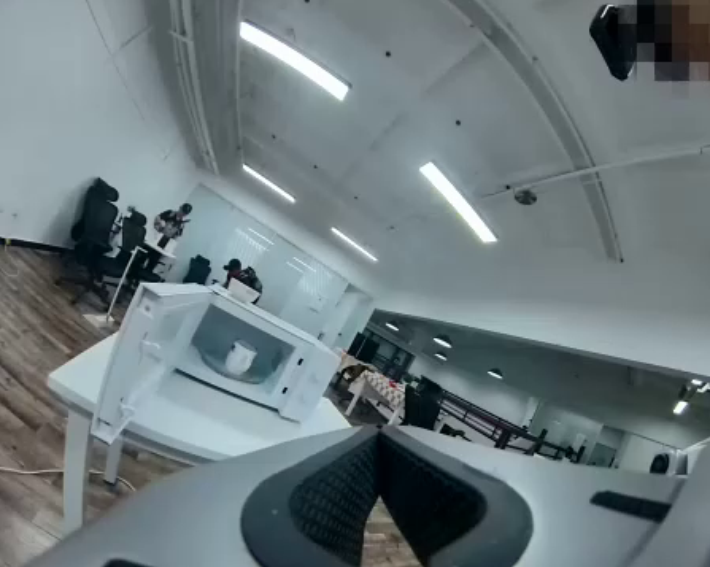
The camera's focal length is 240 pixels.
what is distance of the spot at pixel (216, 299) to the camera approx. 59.6cm
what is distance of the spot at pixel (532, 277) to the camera approx. 295.7cm
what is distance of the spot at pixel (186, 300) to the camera approx. 41.4cm
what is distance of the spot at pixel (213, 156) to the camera approx. 450.3cm
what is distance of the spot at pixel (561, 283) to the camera approx. 254.3cm
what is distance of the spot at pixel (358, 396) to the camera approx. 314.5cm
